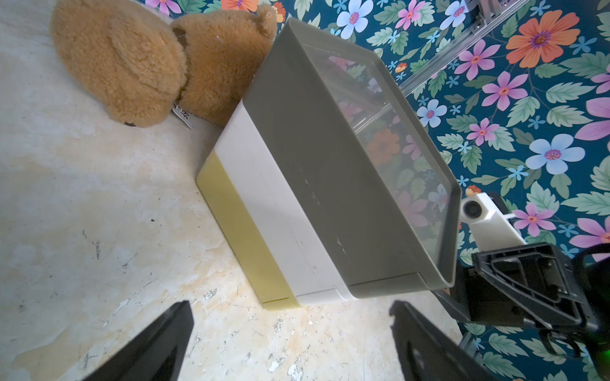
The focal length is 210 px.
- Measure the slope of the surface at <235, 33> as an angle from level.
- ~29 deg
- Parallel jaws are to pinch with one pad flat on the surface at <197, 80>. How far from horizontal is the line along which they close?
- ~22 deg
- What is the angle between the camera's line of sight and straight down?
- ~50 deg
